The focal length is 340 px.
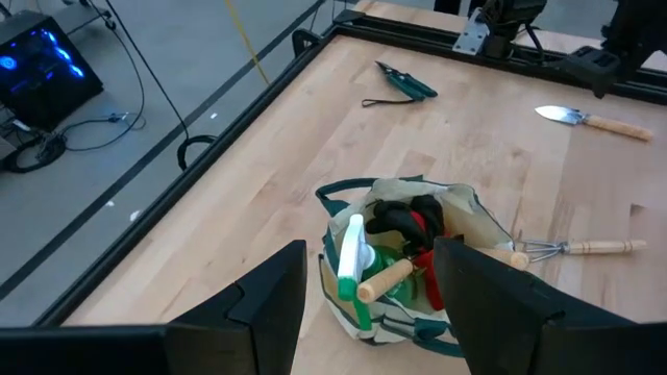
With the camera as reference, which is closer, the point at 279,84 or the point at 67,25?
the point at 279,84

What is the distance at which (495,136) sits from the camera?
59.3cm

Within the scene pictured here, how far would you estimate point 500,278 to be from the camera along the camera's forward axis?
74 mm

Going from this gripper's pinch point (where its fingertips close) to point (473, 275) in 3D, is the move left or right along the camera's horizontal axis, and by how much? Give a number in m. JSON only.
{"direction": "right", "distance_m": 0.022}

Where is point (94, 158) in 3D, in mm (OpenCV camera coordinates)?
(-1389, -184, 1915)

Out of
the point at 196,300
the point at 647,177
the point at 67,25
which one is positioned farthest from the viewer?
the point at 67,25

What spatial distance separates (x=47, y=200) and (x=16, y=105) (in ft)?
2.257

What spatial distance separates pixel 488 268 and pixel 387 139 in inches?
21.53

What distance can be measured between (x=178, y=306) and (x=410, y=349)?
0.309 metres

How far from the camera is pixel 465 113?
63.6 cm

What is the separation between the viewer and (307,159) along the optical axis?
0.597 m

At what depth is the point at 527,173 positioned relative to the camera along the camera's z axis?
0.541 metres

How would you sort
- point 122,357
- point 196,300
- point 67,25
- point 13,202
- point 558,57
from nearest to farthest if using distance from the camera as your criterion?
point 122,357 → point 196,300 → point 558,57 → point 13,202 → point 67,25

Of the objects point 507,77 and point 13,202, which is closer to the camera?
point 507,77

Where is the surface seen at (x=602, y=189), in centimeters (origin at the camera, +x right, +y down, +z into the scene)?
(40.9, -0.3, 51.2)

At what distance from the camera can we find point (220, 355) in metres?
0.047

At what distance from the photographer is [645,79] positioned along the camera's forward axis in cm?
63.0

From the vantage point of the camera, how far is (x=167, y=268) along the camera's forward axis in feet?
1.611

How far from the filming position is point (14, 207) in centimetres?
173.9

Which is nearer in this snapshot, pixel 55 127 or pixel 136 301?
pixel 136 301

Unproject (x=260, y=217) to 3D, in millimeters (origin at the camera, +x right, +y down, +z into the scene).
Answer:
(-121, 41, 533)

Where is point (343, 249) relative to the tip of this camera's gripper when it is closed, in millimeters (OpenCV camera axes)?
(-4, 32, 188)

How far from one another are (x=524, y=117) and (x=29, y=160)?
251.5 cm

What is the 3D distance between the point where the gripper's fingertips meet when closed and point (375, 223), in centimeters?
28.5

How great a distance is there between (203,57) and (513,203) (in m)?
2.556

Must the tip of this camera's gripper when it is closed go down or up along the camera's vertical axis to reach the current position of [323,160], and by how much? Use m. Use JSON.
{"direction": "up", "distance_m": 0.072}

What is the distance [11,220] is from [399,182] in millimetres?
2169
